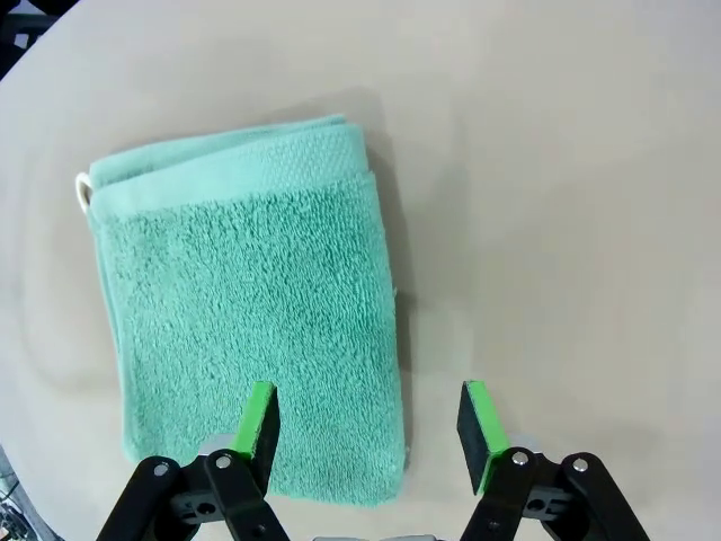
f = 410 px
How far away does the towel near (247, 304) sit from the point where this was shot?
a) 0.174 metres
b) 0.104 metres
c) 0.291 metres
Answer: a
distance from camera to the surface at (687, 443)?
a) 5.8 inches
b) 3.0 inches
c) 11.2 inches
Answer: a
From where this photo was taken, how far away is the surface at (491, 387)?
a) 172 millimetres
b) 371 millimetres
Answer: a
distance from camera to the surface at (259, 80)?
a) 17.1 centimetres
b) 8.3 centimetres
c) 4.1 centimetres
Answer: a
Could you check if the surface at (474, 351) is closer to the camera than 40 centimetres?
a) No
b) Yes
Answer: b
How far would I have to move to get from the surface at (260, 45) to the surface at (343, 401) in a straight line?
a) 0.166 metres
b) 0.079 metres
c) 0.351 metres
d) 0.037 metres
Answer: a
